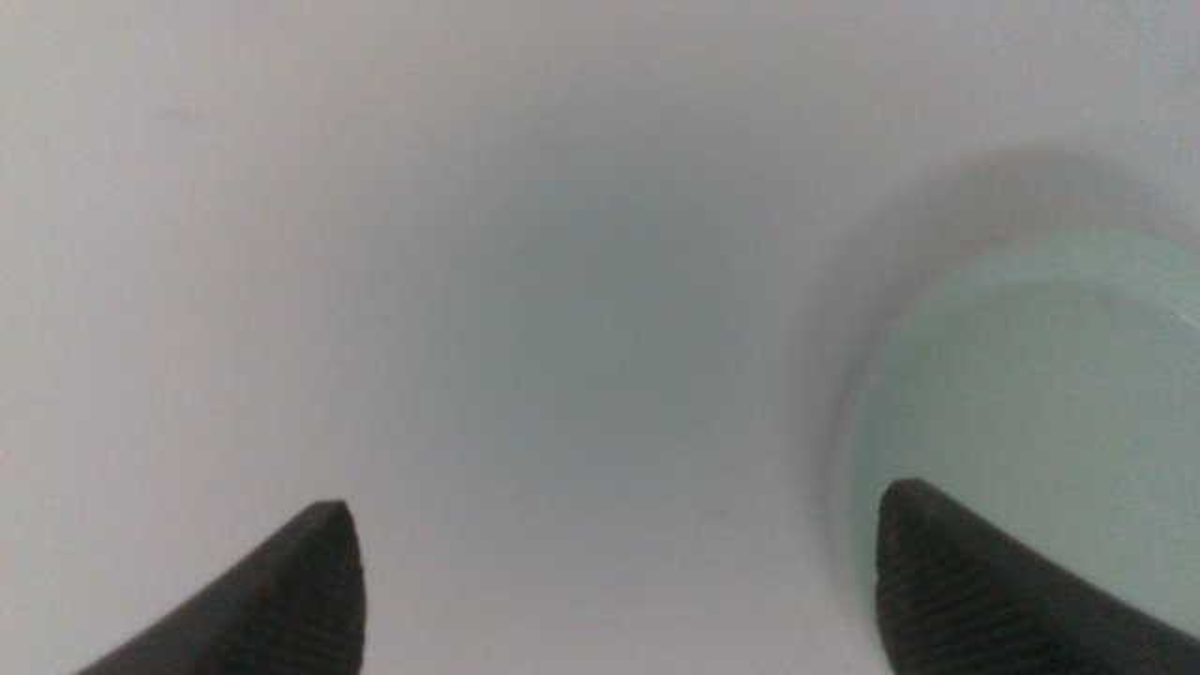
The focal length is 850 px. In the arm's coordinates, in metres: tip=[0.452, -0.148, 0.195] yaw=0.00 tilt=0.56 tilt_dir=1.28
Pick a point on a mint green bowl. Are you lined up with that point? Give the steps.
Mint green bowl: at (1050, 413)
Where the gripper would land: (536, 507)
Gap right in the image: about 0.188 m
Gap up in the image: about 0.025 m
Image right, in the arm's axes = (cos(yaw), sin(yaw)) = (cos(0.00), sin(0.00)) = (1.000, 0.000)
Image up, in the arm's axes = (-sin(yaw), cos(yaw)) = (0.000, 1.000)
Move = gap right * image right + gap up * image up = 0.188 * (1.000, 0.000) + 0.025 * (0.000, 1.000) = (0.188, 0.025) m
New position = tip + move = (0.452, -0.148) + (0.188, 0.025) = (0.640, -0.123) m
Length of the move = sqrt(0.188^2 + 0.025^2) = 0.190 m
Lined up (within 0.02 m)? 0.190 >= 0.02, so no
